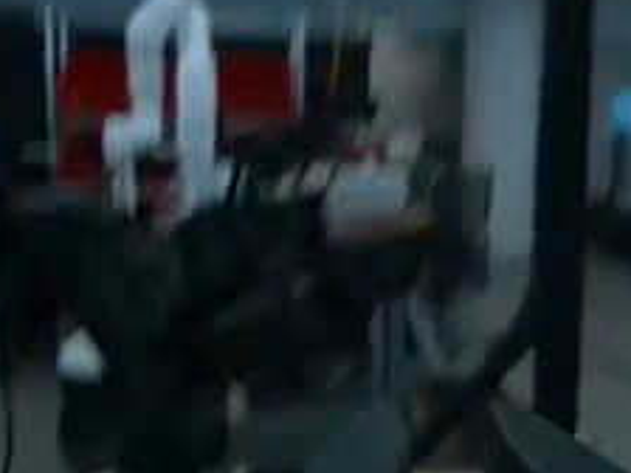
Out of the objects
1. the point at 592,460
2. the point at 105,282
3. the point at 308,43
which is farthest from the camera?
the point at 308,43

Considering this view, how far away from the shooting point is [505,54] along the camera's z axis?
493.2 cm

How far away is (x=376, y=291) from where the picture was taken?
0.674 m

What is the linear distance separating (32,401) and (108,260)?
3.514 m

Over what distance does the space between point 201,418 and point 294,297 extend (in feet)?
0.653

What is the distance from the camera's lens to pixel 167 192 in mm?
2636

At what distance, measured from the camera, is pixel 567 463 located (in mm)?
83

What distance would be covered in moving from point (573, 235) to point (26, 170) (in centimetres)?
428.8

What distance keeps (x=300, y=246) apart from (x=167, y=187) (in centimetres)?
197.4

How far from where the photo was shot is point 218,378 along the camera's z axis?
0.742 meters

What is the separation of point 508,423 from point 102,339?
768 mm

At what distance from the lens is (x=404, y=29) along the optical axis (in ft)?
16.152

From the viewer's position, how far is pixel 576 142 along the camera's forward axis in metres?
0.813

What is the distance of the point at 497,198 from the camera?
4921mm

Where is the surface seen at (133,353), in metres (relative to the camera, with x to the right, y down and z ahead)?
(-0.157, 0.103, 0.805)

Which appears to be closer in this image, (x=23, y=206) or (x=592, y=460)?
(x=592, y=460)

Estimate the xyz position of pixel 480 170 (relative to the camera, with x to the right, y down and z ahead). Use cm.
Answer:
(89.8, -35.4, 493.0)

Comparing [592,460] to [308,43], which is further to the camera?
[308,43]

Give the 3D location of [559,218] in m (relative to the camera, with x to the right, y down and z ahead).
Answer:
(0.222, -0.016, 0.820)

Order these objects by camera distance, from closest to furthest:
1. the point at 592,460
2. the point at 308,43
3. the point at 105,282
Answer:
1. the point at 592,460
2. the point at 105,282
3. the point at 308,43

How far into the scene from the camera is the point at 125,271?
2.701 feet

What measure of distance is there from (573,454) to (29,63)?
5.025 metres
